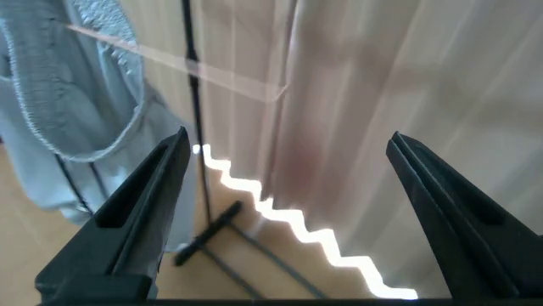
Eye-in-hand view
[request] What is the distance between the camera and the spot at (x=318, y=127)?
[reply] The photo places the spot at (x=318, y=127) at a depth of 0.830 m.
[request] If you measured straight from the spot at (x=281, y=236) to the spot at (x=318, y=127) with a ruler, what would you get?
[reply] Going straight from the spot at (x=281, y=236) to the spot at (x=318, y=127) covers 0.520 m.
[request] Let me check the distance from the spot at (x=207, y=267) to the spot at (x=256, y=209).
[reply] The direct distance between the spot at (x=207, y=267) and the spot at (x=256, y=209) works out to 0.303 m.
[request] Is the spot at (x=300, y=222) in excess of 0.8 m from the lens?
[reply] Yes
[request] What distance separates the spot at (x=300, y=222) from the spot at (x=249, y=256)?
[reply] The 3D distance between the spot at (x=300, y=222) and the spot at (x=249, y=256) comes to 0.257 m.
